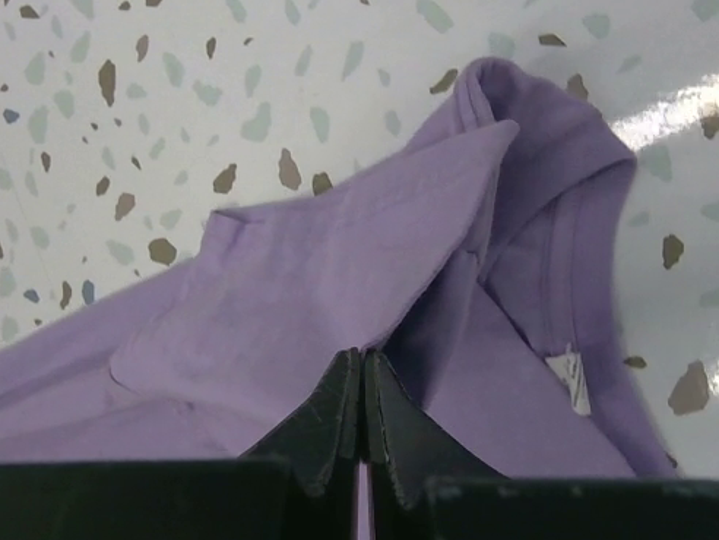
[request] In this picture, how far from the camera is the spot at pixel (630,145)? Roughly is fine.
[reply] 9 inches
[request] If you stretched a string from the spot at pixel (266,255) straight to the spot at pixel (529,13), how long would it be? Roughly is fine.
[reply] 6 inches
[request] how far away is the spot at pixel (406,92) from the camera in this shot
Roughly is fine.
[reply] 10 inches
